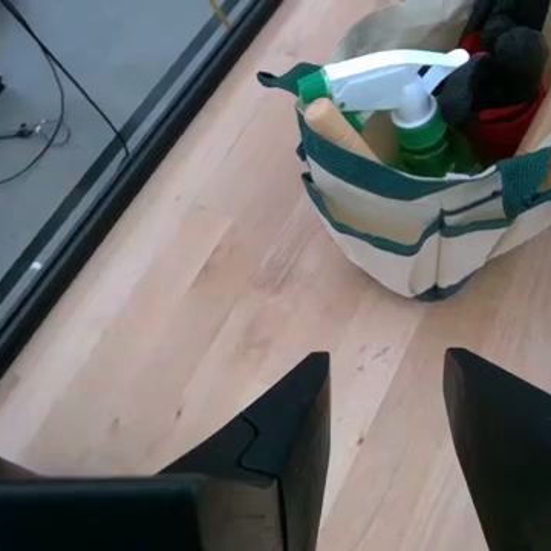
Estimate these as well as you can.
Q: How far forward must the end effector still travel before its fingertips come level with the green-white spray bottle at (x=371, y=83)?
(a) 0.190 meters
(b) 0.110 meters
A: (a) 0.190 meters
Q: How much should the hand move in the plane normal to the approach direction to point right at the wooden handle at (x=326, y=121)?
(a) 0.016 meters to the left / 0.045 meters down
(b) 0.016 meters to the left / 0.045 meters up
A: (b) 0.016 meters to the left / 0.045 meters up
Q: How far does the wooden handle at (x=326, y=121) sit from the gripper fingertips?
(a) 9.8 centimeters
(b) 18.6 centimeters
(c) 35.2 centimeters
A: (b) 18.6 centimeters
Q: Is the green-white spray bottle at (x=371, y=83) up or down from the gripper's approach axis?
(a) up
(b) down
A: (a) up
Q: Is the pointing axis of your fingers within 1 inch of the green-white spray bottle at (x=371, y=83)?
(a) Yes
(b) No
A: (b) No
